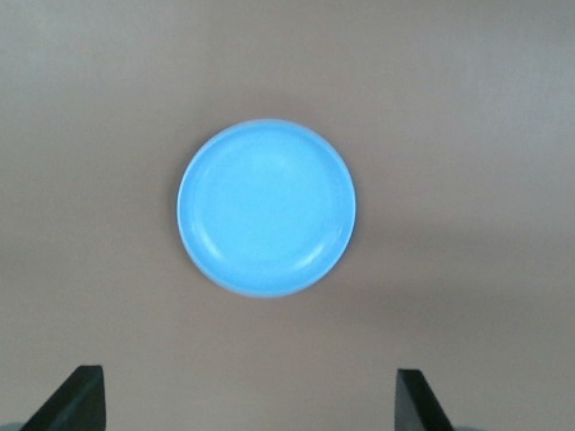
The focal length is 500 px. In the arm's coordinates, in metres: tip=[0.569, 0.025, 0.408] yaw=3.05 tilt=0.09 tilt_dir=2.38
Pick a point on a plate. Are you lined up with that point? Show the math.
Plate: pixel (266, 197)
Spot straight below the gripper: (249, 191)
Gap right in the picture ≈ 0.018 m
Gap up in the picture ≈ -0.007 m
Picture right, in the arm's axes = (cos(yaw), sin(yaw)) = (cos(3.05), sin(3.05)) = (-0.996, 0.091)
Picture up, in the arm's axes = (-sin(yaw), cos(yaw)) = (-0.091, -0.996)
Move = gap right * picture right + gap up * picture up = 0.018 * (-0.996, 0.091) + (-0.007) * (-0.091, -0.996) = (-0.017, 0.009) m
Target = tip + move = (0.569, 0.025) + (-0.017, 0.009) = (0.552, 0.034) m
Distance to move = sqrt((-0.017)^2 + 0.009^2) = 0.019 m
Lined up (within 0.02 m)? 0.019 < 0.02, so yes
